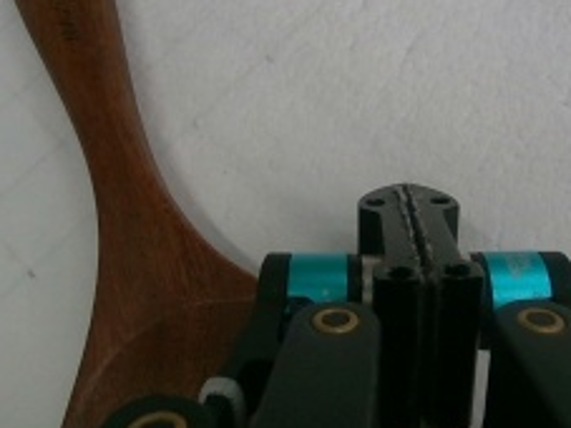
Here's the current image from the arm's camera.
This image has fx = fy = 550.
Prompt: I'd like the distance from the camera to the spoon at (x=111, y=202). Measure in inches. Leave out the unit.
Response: 4.7

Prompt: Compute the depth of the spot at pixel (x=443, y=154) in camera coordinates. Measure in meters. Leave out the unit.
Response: 0.116

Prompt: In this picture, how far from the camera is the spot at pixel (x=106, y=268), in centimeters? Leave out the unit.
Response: 10.4

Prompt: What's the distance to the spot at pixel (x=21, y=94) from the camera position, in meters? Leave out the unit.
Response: 0.141

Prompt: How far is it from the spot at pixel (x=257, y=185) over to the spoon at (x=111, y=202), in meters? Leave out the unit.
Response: 0.031

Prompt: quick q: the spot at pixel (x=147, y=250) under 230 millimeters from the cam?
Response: Yes

